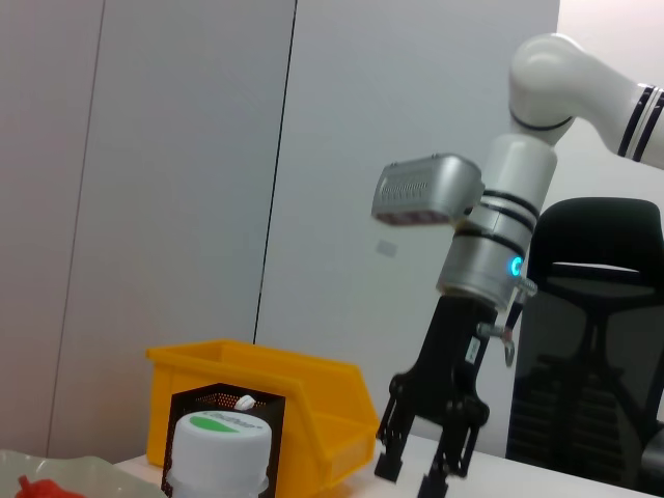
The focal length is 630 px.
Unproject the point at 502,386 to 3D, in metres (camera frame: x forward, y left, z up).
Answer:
(0.874, -0.244, -0.186)

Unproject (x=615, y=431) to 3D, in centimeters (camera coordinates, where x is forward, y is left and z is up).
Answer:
(154.5, -70.4, -43.6)

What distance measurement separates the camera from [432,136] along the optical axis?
3.002ft

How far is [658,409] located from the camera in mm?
1509

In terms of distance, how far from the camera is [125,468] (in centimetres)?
63.7

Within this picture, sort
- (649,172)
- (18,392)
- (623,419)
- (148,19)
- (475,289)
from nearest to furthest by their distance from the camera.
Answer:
(475,289)
(18,392)
(148,19)
(623,419)
(649,172)

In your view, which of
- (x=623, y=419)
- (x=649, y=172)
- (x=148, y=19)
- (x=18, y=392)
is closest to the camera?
(x=18, y=392)

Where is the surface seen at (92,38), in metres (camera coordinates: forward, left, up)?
(0.634, 0.231, 0.212)

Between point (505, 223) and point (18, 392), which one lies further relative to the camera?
point (18, 392)

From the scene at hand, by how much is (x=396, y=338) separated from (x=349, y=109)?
353mm

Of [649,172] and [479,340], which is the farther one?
[649,172]

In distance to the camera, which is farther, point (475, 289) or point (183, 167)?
point (183, 167)

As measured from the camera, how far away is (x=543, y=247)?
1779 mm

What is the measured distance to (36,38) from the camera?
57.5 cm

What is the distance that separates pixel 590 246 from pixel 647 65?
520mm

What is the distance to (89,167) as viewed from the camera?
64.5 cm

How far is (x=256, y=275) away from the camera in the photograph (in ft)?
3.223

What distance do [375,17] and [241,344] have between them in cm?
53.7

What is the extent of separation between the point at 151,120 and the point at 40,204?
179mm

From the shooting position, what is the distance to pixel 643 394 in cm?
154.0

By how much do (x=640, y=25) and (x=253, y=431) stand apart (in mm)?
1903

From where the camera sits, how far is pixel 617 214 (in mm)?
1684

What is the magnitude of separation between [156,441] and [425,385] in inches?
12.34
